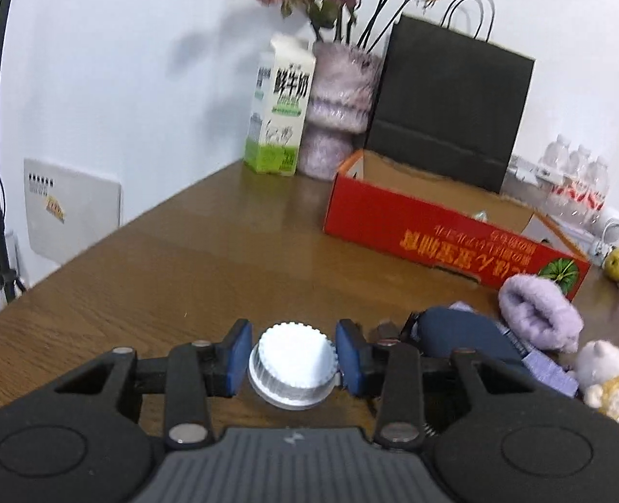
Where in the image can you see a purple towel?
(538, 309)

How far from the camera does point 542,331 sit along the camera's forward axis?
262mm

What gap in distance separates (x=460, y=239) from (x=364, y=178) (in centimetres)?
25.6

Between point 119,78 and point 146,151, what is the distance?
201 millimetres

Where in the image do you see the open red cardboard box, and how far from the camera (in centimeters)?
(417, 226), 36.7 centimeters

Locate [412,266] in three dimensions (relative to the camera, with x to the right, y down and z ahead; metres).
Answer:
(0.111, 0.016, 0.378)

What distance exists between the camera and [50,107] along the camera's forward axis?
76.3cm

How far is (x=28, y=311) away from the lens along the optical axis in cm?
18.2

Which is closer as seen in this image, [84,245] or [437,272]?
[437,272]

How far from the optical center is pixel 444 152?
22.29 inches

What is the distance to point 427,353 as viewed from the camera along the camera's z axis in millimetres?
206

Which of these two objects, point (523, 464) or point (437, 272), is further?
point (437, 272)

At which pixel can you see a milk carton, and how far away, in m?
(280, 110), 0.540 m

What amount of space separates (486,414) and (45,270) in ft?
4.338

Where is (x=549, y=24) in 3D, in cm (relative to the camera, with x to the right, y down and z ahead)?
(50.5, -46.1, 51.1)

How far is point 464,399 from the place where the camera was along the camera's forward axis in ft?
0.247

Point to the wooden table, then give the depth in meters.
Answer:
(151,283), 0.250 meters

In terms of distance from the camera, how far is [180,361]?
89mm

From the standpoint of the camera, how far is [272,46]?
1.647 feet

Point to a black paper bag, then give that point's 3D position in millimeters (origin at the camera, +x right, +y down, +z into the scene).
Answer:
(451, 110), at (240, -234, 538)

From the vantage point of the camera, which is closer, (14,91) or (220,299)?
(220,299)

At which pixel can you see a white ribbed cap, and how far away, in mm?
(291, 369), 137 mm

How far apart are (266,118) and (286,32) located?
247 mm
